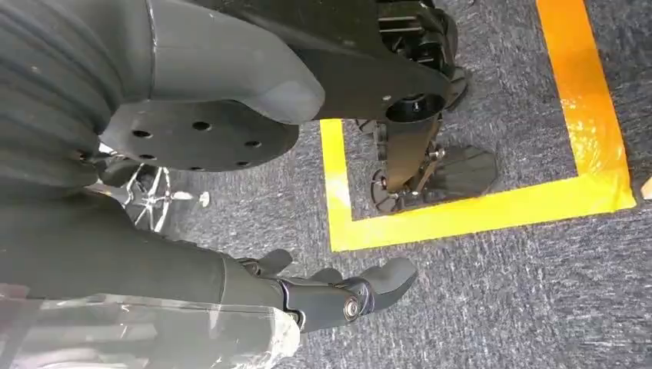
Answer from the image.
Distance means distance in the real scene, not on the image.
Input: I want to know how far the spot at (462,266) is from the spot at (503,276).
Output: About 6.3 cm
Input: Distance from camera: which is greater, the spot at (490,82) or the spot at (144,205)?
Output: The spot at (144,205)
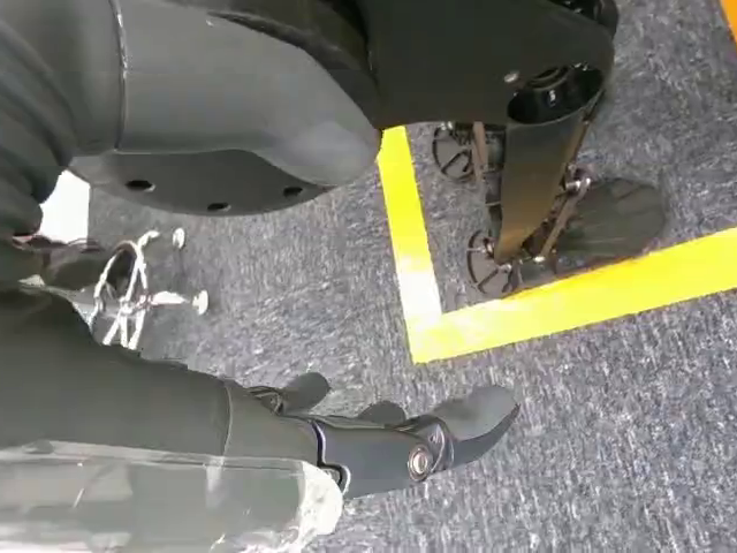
Input: I want to know how far the spot at (410,58) is from the spot at (554,341).
Output: About 46.2 cm
Input: Distance from camera: which is greater, the spot at (554,341) or the spot at (456,107)?
Output: The spot at (554,341)
